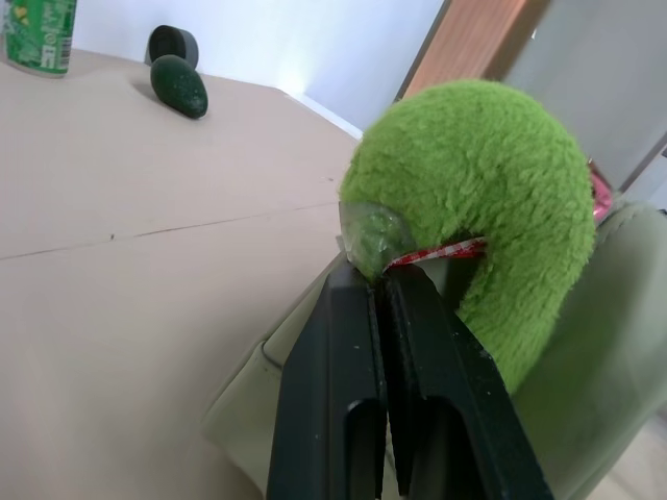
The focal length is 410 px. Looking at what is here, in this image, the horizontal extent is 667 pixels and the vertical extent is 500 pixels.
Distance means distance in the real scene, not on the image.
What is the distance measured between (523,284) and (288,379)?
5.3cm

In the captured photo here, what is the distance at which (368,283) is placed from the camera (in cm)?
8.4

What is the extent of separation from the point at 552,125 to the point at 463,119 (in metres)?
0.020

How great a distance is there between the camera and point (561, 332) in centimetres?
9.8

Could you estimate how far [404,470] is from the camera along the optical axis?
0.065 m

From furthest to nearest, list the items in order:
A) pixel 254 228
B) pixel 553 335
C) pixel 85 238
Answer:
pixel 254 228, pixel 85 238, pixel 553 335

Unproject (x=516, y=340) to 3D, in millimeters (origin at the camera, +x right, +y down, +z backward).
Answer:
(39, 19, -88)

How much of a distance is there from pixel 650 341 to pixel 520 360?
0.101 feet

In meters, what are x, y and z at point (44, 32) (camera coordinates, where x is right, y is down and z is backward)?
(-0.285, -0.213, -0.395)

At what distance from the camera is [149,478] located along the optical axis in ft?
0.491

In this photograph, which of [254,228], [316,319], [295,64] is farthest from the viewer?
[295,64]

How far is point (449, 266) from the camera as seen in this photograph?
3.60 inches

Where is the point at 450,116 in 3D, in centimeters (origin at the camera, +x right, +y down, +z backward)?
(2.3, -2.7, -8.2)

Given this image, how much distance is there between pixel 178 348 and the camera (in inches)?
8.17

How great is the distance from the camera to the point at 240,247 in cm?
30.9

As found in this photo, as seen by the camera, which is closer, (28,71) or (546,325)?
(546,325)

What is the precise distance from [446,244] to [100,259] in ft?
0.721

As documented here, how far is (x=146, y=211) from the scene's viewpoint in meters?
0.297

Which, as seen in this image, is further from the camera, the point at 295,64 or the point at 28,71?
the point at 295,64

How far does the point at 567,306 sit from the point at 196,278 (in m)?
0.215

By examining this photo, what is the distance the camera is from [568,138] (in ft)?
0.281

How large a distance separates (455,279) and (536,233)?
0.063 ft

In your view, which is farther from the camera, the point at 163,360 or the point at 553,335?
the point at 163,360
